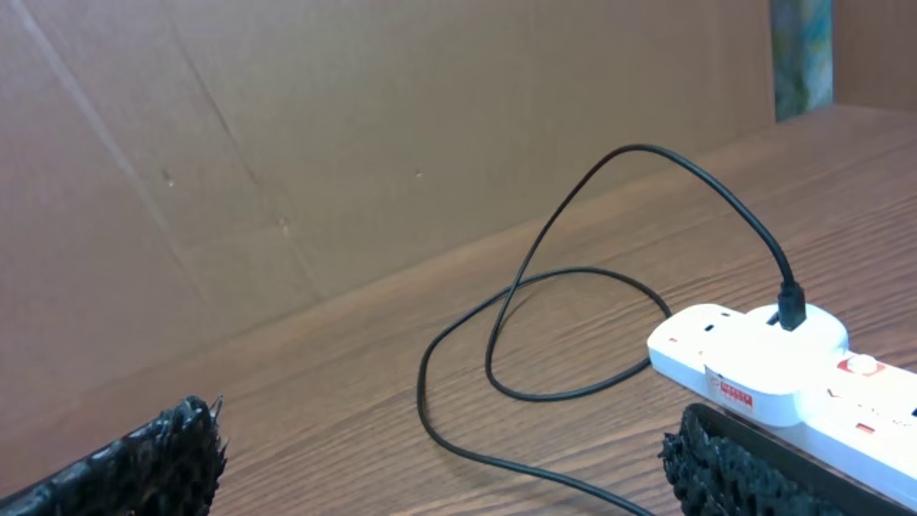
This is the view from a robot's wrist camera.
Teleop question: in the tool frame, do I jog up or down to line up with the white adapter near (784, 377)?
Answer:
Down.
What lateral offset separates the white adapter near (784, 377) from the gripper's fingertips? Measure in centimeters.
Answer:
Right: 16.4cm.
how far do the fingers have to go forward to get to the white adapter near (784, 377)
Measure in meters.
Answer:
0.113m.
